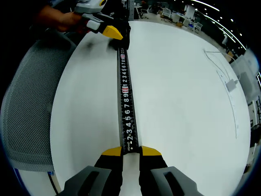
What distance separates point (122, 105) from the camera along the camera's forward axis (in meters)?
0.12

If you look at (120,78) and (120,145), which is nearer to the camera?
(120,145)

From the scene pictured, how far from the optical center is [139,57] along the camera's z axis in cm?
18.3

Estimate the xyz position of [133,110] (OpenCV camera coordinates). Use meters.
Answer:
(0.002, 0.010, 0.125)

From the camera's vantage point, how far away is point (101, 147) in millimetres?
120

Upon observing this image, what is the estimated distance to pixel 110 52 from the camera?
19.2cm

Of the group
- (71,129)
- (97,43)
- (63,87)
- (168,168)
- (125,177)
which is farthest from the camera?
(97,43)

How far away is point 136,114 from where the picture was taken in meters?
0.14

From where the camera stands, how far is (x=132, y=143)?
10.6 cm

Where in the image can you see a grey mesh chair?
(28, 102)

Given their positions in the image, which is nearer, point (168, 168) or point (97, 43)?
point (168, 168)

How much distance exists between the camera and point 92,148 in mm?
119

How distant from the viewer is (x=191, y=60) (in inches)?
7.49

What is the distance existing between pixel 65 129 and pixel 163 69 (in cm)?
24.2

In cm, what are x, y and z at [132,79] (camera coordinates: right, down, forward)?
(0.0, -4.6, 16.1)

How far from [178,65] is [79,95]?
0.24 meters

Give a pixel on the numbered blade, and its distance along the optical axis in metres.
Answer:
(125, 102), 0.128 metres

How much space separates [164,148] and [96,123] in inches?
4.73

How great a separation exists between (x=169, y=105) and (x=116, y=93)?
0.10 metres
